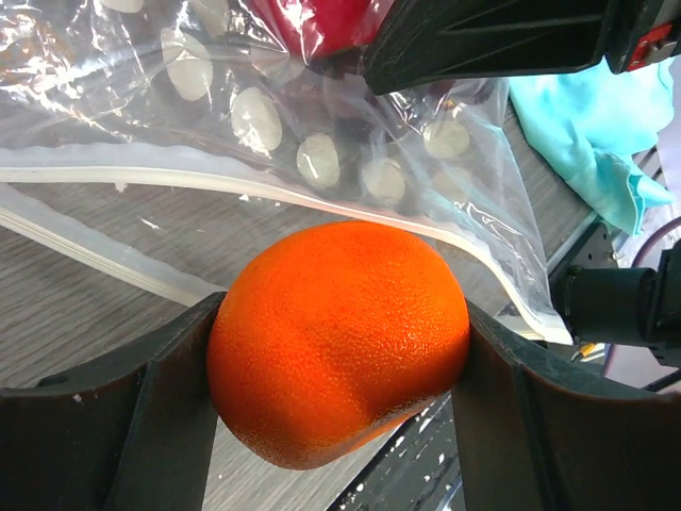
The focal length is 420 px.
1. does point (633,19) sit further than 8 centimetres away from the lens
(Y/N)
Y
2. Can you tell how far point (584,131) is from the camera, in cm? Roughly is fine.
35 centimetres
3. how much further is point (131,328) than point (550,435) from the cam
[cm] Roughly is fine.
10 centimetres
4. Depth order question: does point (243,282) come after point (338,18) going away from the camera? (Y/N)
N
